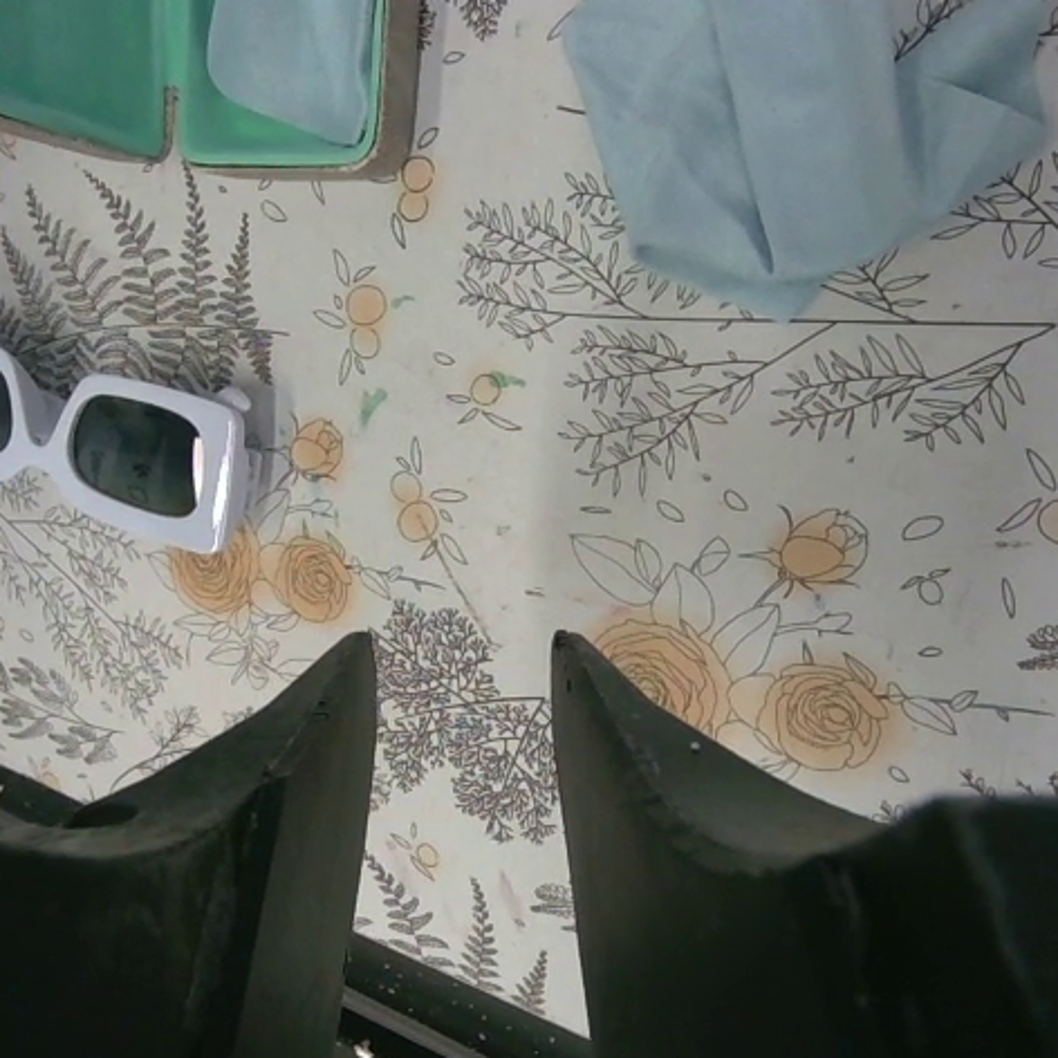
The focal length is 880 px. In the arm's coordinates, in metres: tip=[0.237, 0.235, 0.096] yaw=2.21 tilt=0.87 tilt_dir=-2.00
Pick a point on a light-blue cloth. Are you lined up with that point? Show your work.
Light-blue cloth: at (776, 153)
Spot straight below the gripper: (625, 581)
Error right in the image ≈ 0.037 m
Error up in the image ≈ 0.093 m
Image right, in the arm's axes = (cos(yaw), sin(yaw)) = (cos(2.21), sin(2.21)) = (-0.597, 0.803)
Image up, in the arm's axes = (-sin(yaw), cos(yaw)) = (-0.803, -0.597)
Move = error right · image right + error up · image up = 0.037 · (-0.597, 0.803) + 0.093 · (-0.803, -0.597) = (-0.097, -0.026) m
New position = tip + move = (0.237, 0.235) + (-0.097, -0.026) = (0.140, 0.209) m
Distance to move = √((-0.097)² + (-0.026)²) = 0.100 m
Lined up (within 0.02 m)? 0.100 ≥ 0.02, so no
